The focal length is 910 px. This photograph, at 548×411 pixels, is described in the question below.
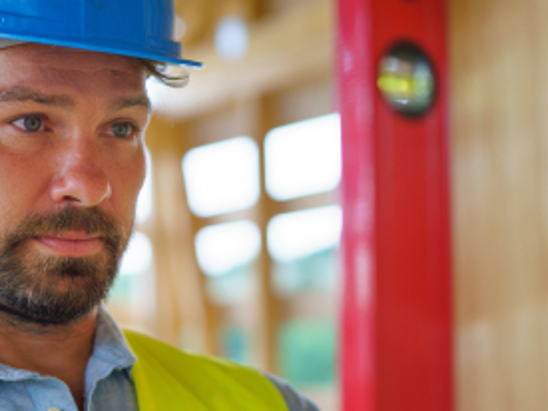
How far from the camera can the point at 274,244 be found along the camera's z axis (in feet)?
18.1

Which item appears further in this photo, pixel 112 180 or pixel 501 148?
pixel 112 180

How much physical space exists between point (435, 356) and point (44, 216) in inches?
38.3

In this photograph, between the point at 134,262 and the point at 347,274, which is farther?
the point at 134,262

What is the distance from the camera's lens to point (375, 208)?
19.9 inches

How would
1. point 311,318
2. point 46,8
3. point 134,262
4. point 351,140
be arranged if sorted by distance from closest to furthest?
point 351,140, point 46,8, point 311,318, point 134,262

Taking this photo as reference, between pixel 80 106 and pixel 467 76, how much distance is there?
3.12 ft

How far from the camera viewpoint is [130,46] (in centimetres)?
138

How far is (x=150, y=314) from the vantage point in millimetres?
6335

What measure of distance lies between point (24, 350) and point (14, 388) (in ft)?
0.55

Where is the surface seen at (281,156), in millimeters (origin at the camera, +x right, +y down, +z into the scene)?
(45, -293, 5474)

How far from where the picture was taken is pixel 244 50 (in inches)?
206

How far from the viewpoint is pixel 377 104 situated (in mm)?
510

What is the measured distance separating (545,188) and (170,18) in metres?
1.05

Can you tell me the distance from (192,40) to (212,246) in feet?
4.50

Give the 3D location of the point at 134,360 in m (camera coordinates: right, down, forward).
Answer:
(-0.23, 0.25, 1.45)

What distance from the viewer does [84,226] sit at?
1.42 meters

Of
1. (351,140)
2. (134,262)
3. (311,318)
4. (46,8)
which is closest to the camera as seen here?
(351,140)

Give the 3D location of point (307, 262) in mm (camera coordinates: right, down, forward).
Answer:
(201, 342, 5466)

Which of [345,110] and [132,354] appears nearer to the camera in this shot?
[345,110]

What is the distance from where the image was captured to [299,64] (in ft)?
16.4

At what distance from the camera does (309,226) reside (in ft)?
17.6

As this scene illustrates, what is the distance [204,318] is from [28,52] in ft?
15.9
